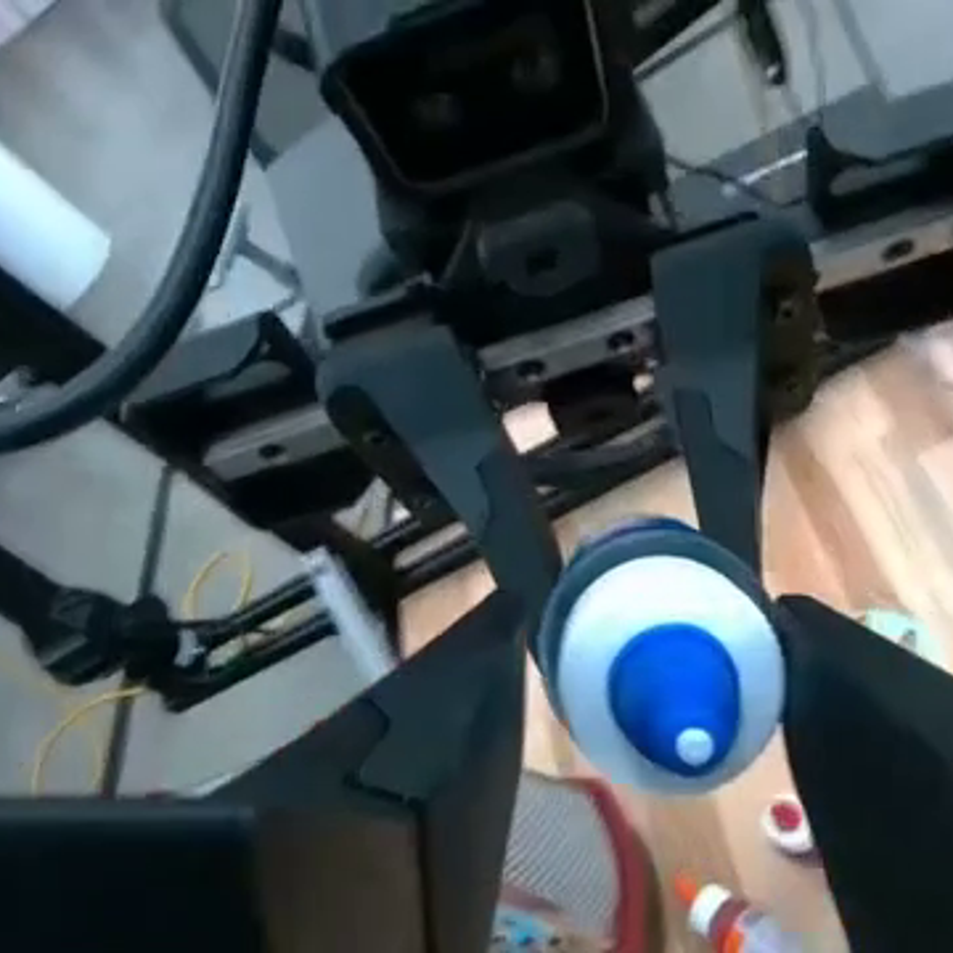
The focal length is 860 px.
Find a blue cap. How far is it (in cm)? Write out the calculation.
Pixel: (671, 671)
Edge pixels: (675, 623), (675, 771)
Size in the image = 771 - 623 = 148 px
Physical size ~ 1.6 cm
Depth = focal length * physical size / size in the image = 860 * 1.6 / 148 = 9.3 cm
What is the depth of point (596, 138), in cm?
17.0
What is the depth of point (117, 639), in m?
0.76
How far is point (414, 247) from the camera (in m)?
0.18
